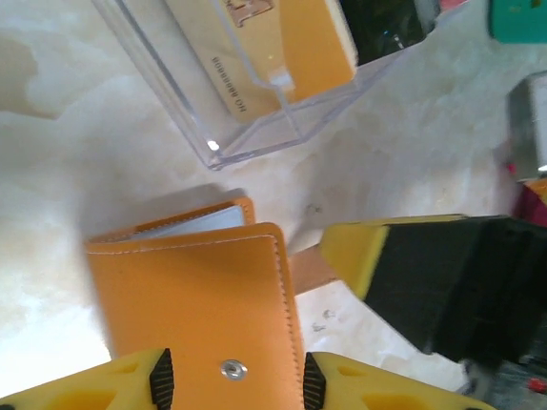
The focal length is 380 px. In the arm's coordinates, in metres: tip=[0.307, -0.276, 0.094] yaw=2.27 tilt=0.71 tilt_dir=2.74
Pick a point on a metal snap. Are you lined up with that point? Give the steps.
Metal snap: at (233, 370)
Spot straight below the gripper: (158, 313)
Offset right in the image ~ 0.019 m
Offset up in the image ~ -0.018 m
Image right, in the arm's axes = (cos(yaw), sin(yaw)) = (cos(2.27), sin(2.27)) = (-0.644, 0.765)
Image up, in the arm's axes = (-sin(yaw), cos(yaw)) = (-0.765, -0.644)
Move = offset right * image right + offset up * image up = 0.019 * (-0.644, 0.765) + (-0.018) * (-0.765, -0.644) = (0.002, 0.026) m
New position = tip + move = (0.307, -0.276) + (0.002, 0.026) = (0.309, -0.250) m
Distance to move = sqrt(0.002**2 + 0.026**2) = 0.026 m
Lined up (within 0.02 m)? 0.026 >= 0.02, so no
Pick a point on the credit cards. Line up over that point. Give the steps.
Credit cards: at (280, 48)
Spot straight below the gripper: (158, 313)
Offset right in the image ~ 0.047 m
Offset up in the image ~ 0.095 m
Image right, in the arm's axes = (cos(yaw), sin(yaw)) = (cos(2.27), sin(2.27)) = (-0.644, 0.765)
Image up, in the arm's axes = (-sin(yaw), cos(yaw)) = (-0.765, -0.644)
Move = offset right * image right + offset up * image up = 0.047 * (-0.644, 0.765) + 0.095 * (-0.765, -0.644) = (-0.103, -0.025) m
New position = tip + move = (0.307, -0.276) + (-0.103, -0.025) = (0.204, -0.301) m
Distance to move = sqrt((-0.103)**2 + (-0.025)**2) = 0.106 m
Lined up before moving (within 0.02 m)? 0.106 >= 0.02, so no
